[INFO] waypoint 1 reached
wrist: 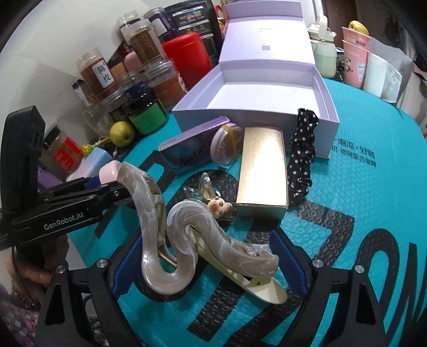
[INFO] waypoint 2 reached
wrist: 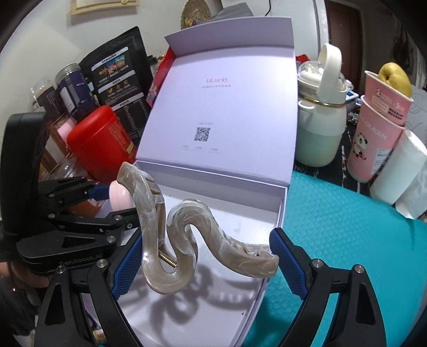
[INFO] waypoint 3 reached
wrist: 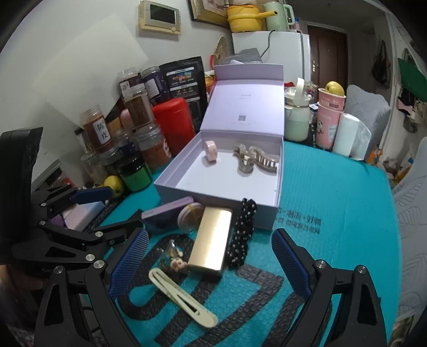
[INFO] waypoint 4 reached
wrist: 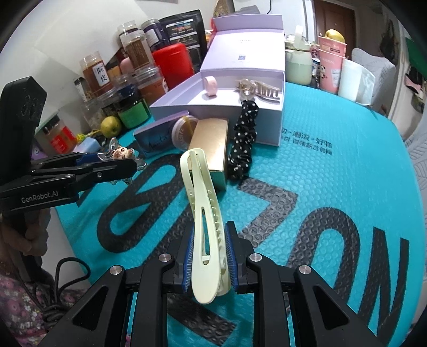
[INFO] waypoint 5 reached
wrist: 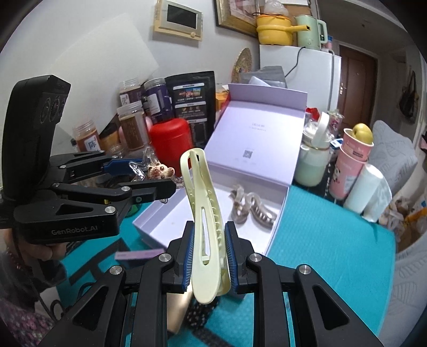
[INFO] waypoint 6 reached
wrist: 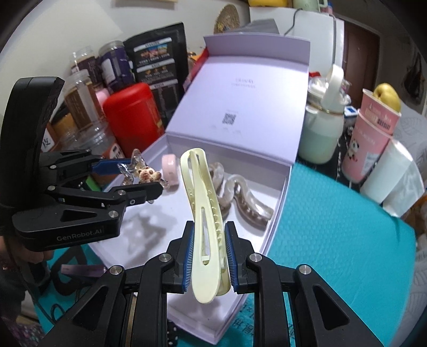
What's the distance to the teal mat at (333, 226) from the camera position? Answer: 0.186 m
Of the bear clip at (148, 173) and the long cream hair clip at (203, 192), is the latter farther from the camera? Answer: No
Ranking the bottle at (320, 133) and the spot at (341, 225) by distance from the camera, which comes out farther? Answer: The bottle at (320, 133)
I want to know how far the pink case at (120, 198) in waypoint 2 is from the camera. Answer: 0.139 m
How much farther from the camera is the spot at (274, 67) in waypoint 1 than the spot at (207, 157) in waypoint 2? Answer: 0.082 m
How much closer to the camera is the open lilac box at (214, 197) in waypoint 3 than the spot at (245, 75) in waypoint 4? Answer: 0.089 m
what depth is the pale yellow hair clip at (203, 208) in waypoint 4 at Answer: 0.119 m
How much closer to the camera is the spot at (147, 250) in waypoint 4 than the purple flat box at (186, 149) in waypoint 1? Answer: 0.037 m
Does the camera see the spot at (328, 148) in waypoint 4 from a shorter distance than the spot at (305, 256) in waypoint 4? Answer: No
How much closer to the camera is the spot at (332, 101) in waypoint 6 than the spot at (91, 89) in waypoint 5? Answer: 0.097 m
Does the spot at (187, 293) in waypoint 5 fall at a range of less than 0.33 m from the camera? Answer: Yes
